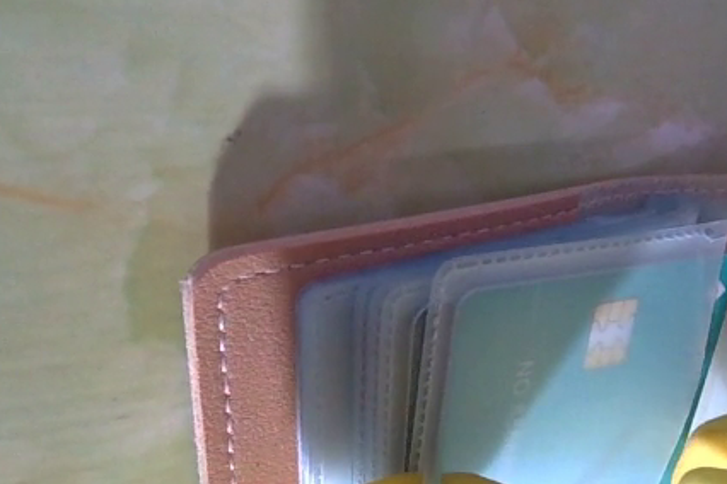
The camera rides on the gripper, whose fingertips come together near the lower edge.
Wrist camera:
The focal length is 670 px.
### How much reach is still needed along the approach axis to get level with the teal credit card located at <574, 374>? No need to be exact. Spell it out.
nine millimetres

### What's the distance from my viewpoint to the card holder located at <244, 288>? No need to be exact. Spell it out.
seventy-seven millimetres

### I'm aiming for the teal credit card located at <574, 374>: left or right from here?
right

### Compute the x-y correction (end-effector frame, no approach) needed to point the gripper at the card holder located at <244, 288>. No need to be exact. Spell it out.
left by twenty-two millimetres, then up by thirty-one millimetres

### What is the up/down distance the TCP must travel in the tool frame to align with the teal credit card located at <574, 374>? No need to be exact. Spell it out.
up by nine millimetres

